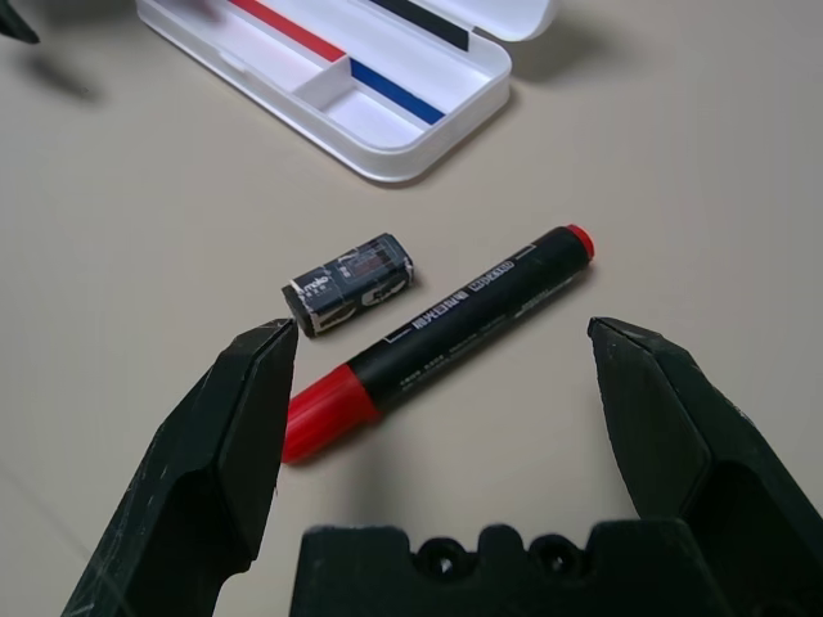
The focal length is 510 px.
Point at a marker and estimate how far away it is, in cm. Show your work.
Location: (383, 373)
Opposite edges: (416, 318), (447, 365)
Size in pixels = √((447 − 416)² + (365 − 318)²) = 56 px
True size ≈ 1.7 cm
Depth = focal length × true size / size in pixels = 510 × 1.7 / 56 = 15.5 cm
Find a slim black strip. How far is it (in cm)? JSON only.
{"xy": [453, 37], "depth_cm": 23.0}
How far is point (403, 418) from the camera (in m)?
0.156
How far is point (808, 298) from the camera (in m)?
0.175
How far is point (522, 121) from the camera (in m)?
0.220
